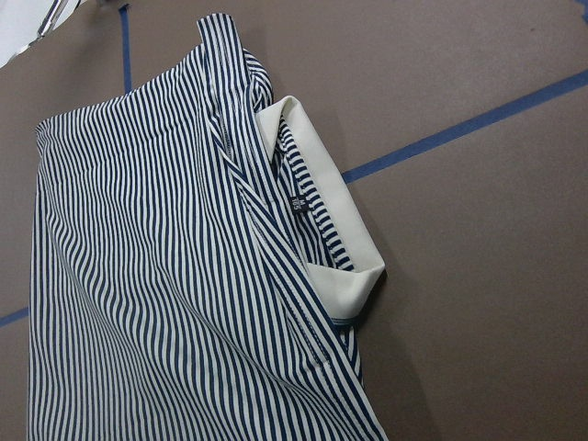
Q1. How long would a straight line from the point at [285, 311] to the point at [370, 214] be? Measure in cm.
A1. 9.3 centimetres.

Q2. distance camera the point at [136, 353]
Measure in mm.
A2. 349 millimetres.

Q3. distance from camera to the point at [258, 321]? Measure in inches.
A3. 12.0 inches.

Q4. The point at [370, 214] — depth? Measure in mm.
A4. 308 millimetres.

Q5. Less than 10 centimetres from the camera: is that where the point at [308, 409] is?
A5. No.

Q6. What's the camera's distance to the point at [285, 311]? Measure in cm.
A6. 30.2 centimetres.

